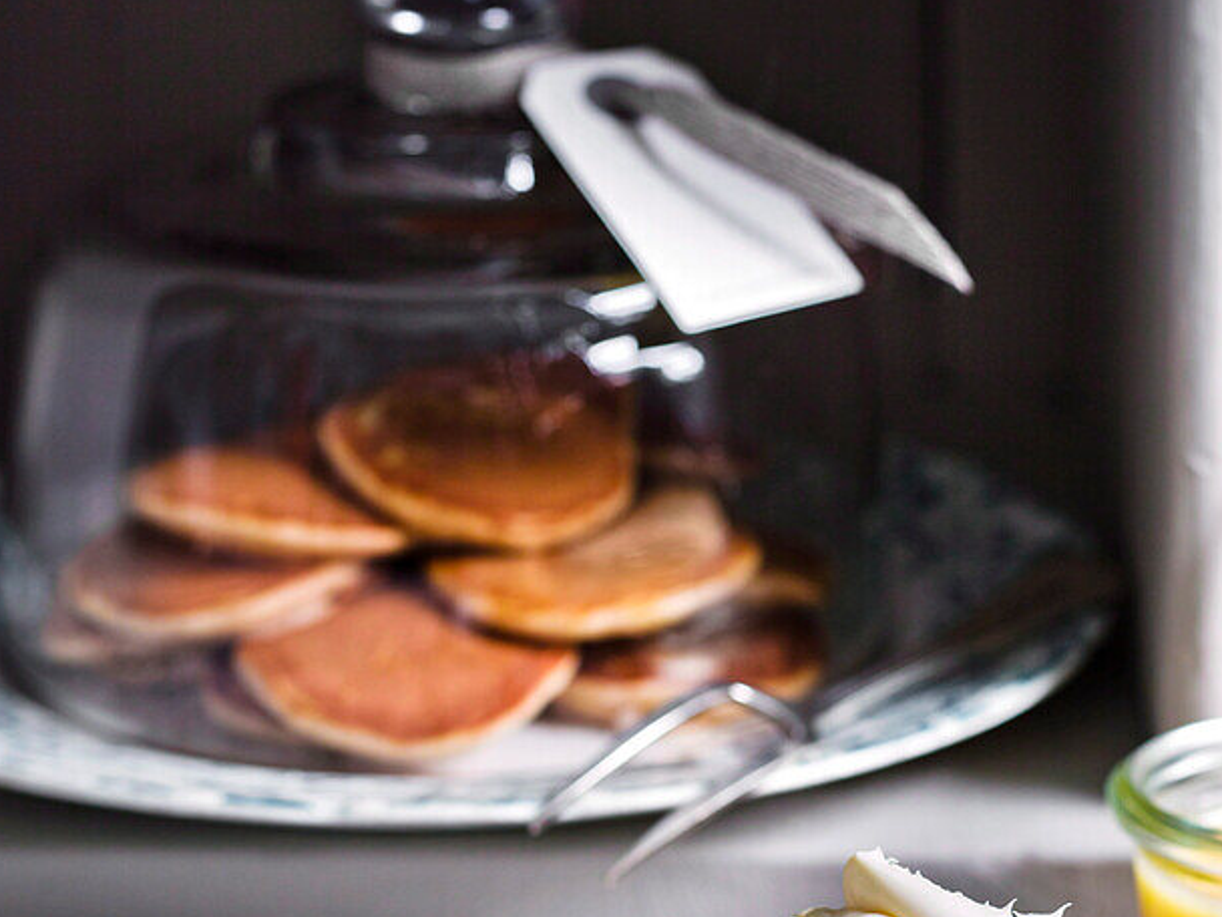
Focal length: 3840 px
**Question:** How long is the pile of pancake under dome?
[a] 32.1 in
[b] 20.0 in
[c] 7.7 in
[d] 12.4 in
**Answer:** c

